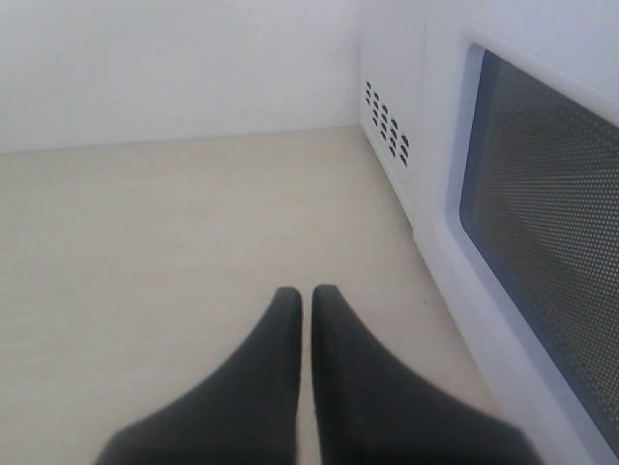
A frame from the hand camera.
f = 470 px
nearer of pixel (339, 252) and pixel (500, 253) ... pixel (500, 253)
viewer distance to pixel (125, 368) ... 0.339m
farther one between pixel (542, 241) and pixel (599, 224) ... pixel (542, 241)
farther object (pixel (549, 216) | pixel (446, 386)) ... pixel (446, 386)
distance pixel (446, 386) to pixel (125, 368) ... 0.221m
